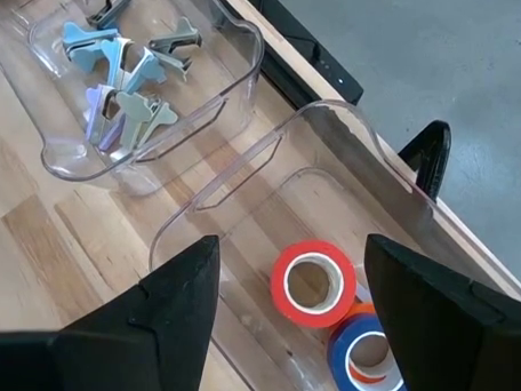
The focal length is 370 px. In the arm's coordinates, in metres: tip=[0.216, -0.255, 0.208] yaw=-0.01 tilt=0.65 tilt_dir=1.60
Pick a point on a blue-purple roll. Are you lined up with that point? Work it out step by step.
Blue-purple roll: pixel (365, 351)
Spot straight below the gripper: (284, 277)
Gap right in the picture ≈ 0.063 m
Gap up in the picture ≈ -0.054 m
Picture right, in the arm's axes = (cos(yaw), sin(yaw)) = (cos(-0.01), sin(-0.01)) = (1.000, -0.010)
Picture up, in the arm's axes = (-sin(yaw), cos(yaw)) = (0.010, 1.000)
Move = gap right × picture right + gap up × picture up = 0.063 × (1.000, -0.010) + (-0.054) × (0.010, 1.000) = (0.062, -0.055) m
New position = tip + move = (0.216, -0.255) + (0.062, -0.055) = (0.278, -0.310) m
Distance to move = √(0.062² + (-0.055)²) = 0.083 m
Lined up (within 0.02 m)? 0.083 ≥ 0.02, so no
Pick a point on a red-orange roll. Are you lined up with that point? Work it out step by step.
Red-orange roll: pixel (310, 282)
Spot straight below the gripper: (284, 277)
Gap right in the picture ≈ 0.023 m
Gap up in the picture ≈ -0.002 m
Picture right, in the arm's axes = (cos(yaw), sin(yaw)) = (cos(-0.01), sin(-0.01)) = (1.000, -0.010)
Picture up, in the arm's axes = (-sin(yaw), cos(yaw)) = (0.010, 1.000)
Move = gap right × picture right + gap up × picture up = 0.023 × (1.000, -0.010) + (-0.002) × (0.010, 1.000) = (0.023, -0.002) m
New position = tip + move = (0.216, -0.255) + (0.023, -0.002) = (0.239, -0.257) m
Distance to move = √(0.023² + (-0.002)²) = 0.023 m
Lined up (within 0.02 m)? 0.023 ≥ 0.02, so no
